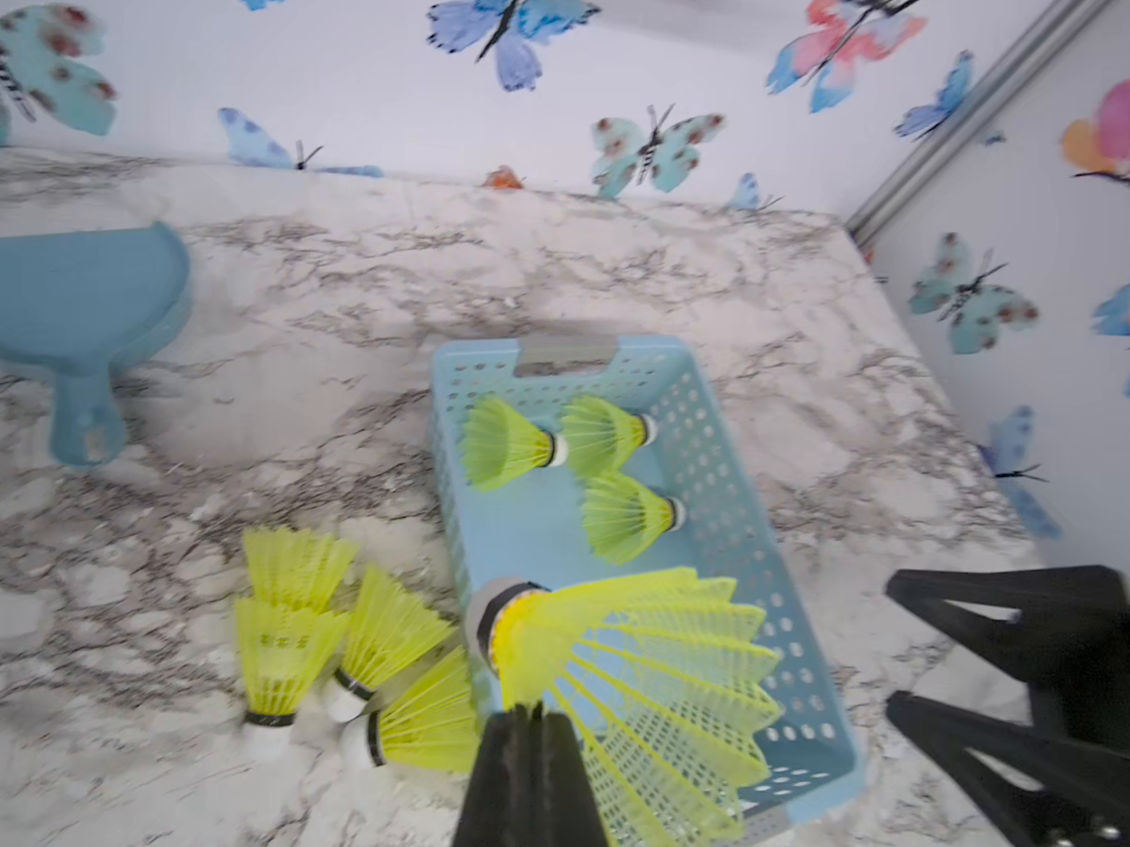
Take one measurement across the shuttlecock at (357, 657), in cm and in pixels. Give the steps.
Real span: about 7.8 cm
Endpoints: (321, 699), (413, 594)
Apparent span = sqrt((413 - 321)^2 + (699 - 594)^2) = 140 px
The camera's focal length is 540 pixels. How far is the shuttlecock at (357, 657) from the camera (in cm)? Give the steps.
Depth = focal length * real span / apparent span = 540 * 7.8 / 140 = 30.1 cm
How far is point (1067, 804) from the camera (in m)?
0.184
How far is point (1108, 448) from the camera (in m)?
0.553
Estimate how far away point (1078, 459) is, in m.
0.575
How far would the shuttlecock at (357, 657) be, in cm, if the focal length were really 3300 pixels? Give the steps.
Depth = focal length * real span / apparent span = 3300 * 7.8 / 140 = 183.9 cm
